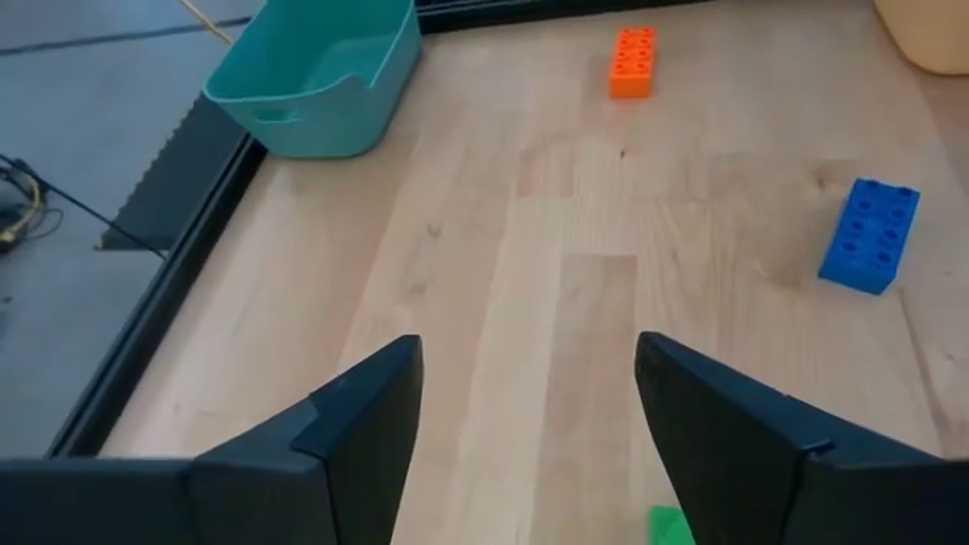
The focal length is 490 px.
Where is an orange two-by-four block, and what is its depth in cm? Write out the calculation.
Position in the image: (630, 70)
Opposite edges: (612, 60), (653, 64)
Size in pixels = √((653 - 612)² + (64 - 60)²) = 41 px
Actual size ≈ 3.2 cm
Depth = focal length × actual size / size in pixels = 490 × 3.2 / 41 = 38.2 cm
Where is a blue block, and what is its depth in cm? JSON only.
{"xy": [863, 258], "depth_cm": 26.1}
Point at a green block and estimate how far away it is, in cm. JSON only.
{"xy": [668, 520], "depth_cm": 20.7}
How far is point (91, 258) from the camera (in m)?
1.848
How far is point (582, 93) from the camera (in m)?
0.412
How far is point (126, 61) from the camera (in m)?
2.726
